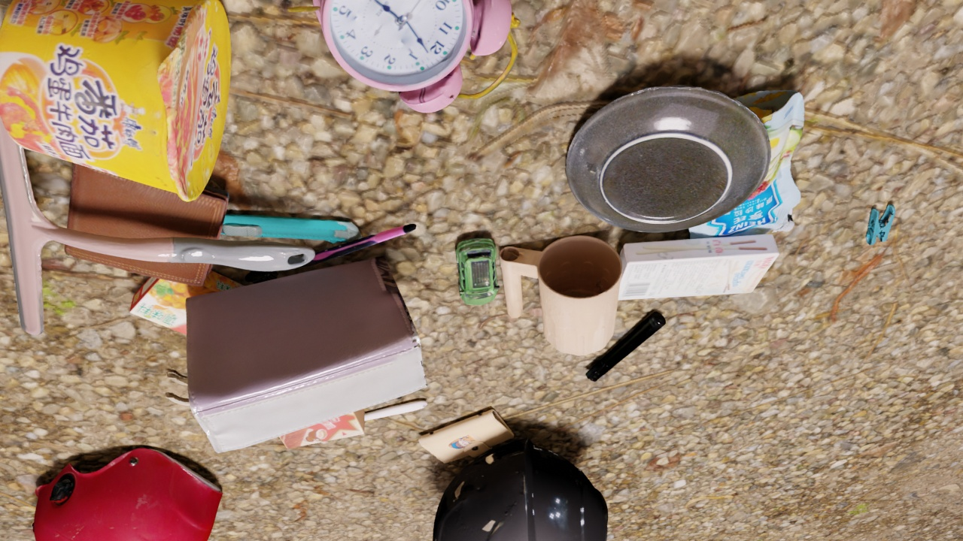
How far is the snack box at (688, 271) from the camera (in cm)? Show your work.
Edge pixels: (622, 266), (778, 256)
Real size ≈ 16.6 cm
Size in pixels = √((778 − 622)² + (266 − 256)²) = 156 px
Focal length ≈ 690 px
Distance from the camera = focal length × real size ÷ size in pixels = 690 × 16.6 ÷ 156 = 73.4 cm
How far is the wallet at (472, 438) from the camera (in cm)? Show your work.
Edge pixels: (427, 451), (505, 422)
Real size ≈ 11.7 cm
Size in pixels = √((505 − 427)² + (451 − 422)²) = 83 px
Distance from the camera = focal length × real size ÷ size in pixels = 690 × 11.7 ÷ 83 = 97.3 cm
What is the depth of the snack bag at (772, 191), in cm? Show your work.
Edge pixels: (747, 93), (747, 234)
Real size ≈ 13.5 cm
Size in pixels = 234 − 93 = 141 px
Distance from the camera = focal length × real size ÷ size in pixels = 690 × 13.5 ÷ 141 = 66.1 cm
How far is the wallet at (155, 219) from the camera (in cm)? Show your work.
Edge pixels: (68, 212), (220, 235)
Real size ≈ 13.2 cm
Size in pixels = √((220 − 68)² + (235 − 212)²) = 154 px
Distance from the camera = focal length × real size ÷ size in pixels = 690 × 13.2 ÷ 154 = 59.1 cm
